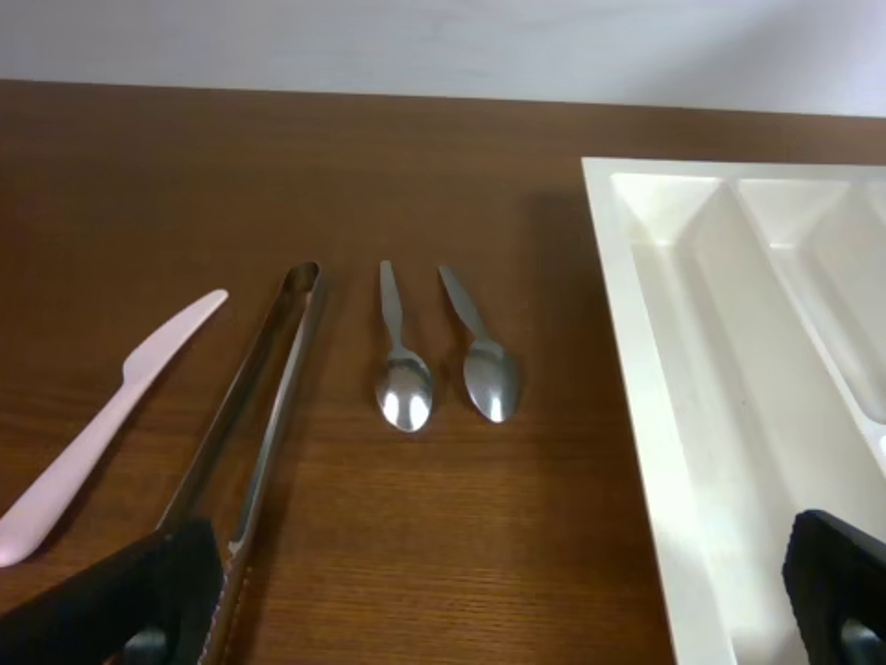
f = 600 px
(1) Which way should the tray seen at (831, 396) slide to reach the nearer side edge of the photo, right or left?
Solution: right
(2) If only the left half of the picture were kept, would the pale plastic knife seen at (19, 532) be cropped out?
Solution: no
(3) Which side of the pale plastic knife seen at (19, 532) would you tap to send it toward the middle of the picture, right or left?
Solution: left
